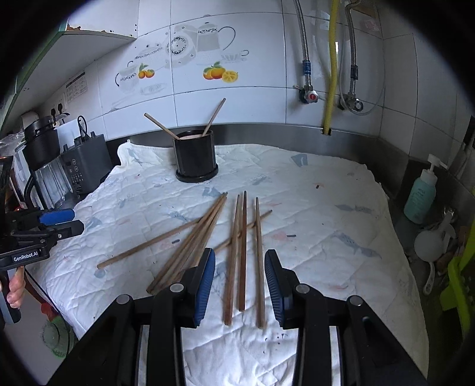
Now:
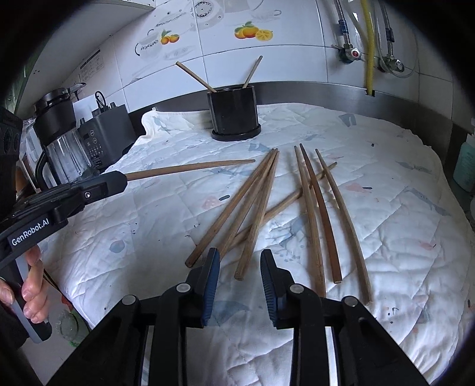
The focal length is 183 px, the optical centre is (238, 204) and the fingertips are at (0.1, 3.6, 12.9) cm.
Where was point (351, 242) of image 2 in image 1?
[259, 283]
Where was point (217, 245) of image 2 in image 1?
[167, 278]
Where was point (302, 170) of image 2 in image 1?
[236, 221]
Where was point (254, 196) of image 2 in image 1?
[196, 242]
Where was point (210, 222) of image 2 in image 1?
[164, 261]
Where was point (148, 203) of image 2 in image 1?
[122, 239]
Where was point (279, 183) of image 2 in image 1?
[218, 231]
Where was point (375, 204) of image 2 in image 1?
[292, 251]
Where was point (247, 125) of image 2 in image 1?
[205, 169]
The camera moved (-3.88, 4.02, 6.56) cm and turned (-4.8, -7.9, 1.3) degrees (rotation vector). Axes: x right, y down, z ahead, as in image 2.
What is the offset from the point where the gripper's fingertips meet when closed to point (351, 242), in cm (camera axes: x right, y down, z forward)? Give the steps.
Same point in image 1: (259, 283)
Lens distortion: too large to triangulate
Estimated depth ~ 12.3 cm
Right of the camera ~ 9.0 cm
Down from the camera ~ 3.0 cm
From the fingertips = (right, down, depth) - fingertips = (9.0, 3.0, 12.3) - (0.1, 3.6, 12.9) = (8.9, -0.6, -0.6) cm
Would the fingertips close on that exact spot? no
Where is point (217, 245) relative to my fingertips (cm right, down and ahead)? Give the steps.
Same point in image 1: (167, 278)
Lens distortion: too large to triangulate
Estimated depth ~ 14.6 cm
Right of the camera = (x - centre x) * depth / focal length = (217 - 238) * 14.6 / 183 = -1.7 cm
Down from the camera = (y - centre y) * depth / focal length = (245 - 204) * 14.6 / 183 = 3.3 cm
From the fingertips = (right, down, depth) - fingertips = (-1.7, 3.3, 14.6) - (0.1, 3.6, 12.9) = (-1.8, -0.3, 1.7) cm
Would the fingertips close on that exact spot? no
